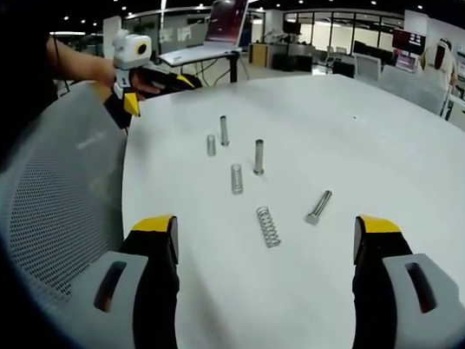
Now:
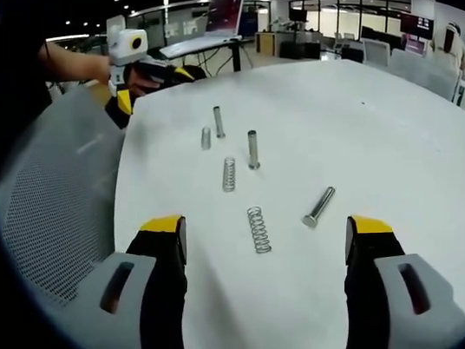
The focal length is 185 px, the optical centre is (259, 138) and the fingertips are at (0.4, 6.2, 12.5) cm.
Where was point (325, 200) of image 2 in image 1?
[323, 201]
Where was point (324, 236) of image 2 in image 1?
[325, 232]
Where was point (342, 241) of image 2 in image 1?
[350, 241]
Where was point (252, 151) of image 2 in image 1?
[257, 158]
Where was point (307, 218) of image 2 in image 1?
[309, 216]
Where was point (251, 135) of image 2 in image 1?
[258, 144]
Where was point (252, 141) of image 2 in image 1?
[258, 149]
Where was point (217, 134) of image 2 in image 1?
[221, 141]
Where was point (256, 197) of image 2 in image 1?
[263, 198]
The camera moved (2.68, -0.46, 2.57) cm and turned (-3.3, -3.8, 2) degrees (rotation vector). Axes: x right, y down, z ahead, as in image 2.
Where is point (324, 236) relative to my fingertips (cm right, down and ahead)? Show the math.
Same point in image 1: (325, 232)
Lens distortion: large, but it mostly cancels out here
With the camera's turn undone = (325, 232) rotated by (3.3, 3.8, -2) degrees = (340, 219)
Parallax in y = 219 − 236 = -17 px
Pixels from centre = 219 − 138 = 81 px
Depth = (focal length × move down − pixels from centre × move ahead) / parallax = (185 × (-0.46) − 81 × 2.57) / (-17) = (-85.1 − 208.17) / (-17) = -293.27 / (-17) = 17.3 cm
Right of the camera ≈ 7.2 cm
Down from the camera ≈ 10.8 cm
Offset = (right, down, depth) − fingertips = (7.2, 10.8, 17.3) − (0.4, 6.2, 12.5) = (6.8, 4.6, 4.8) cm
Between the fingers? no
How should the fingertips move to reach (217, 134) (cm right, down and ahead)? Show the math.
Same point in image 1: (221, 141)
Lens distortion: small
With the camera's turn undone = (221, 141) rotated by (3.3, 3.8, -2) degrees = (234, 131)
Parallax in x = 234 − 217 = 17 px
Pixels from centre = 234 − 259 = -25 px
Depth = (focal length × move right − pixels from centre × move ahead) / parallax = (185 × 2.68 − (-25) × 2.57) / 17 = (495.8 − (-64.25)) / 17 = 560.05 / 17 = 32.9 cm
Right of the camera ≈ -7.6 cm
Down from the camera ≈ -0.9 cm
Offset = (right, down, depth) − fingertips = (-7.6, -0.9, 32.9) − (0.4, 6.2, 12.5) = (-8.0, -7.1, 20.4) cm
Between the fingers? no
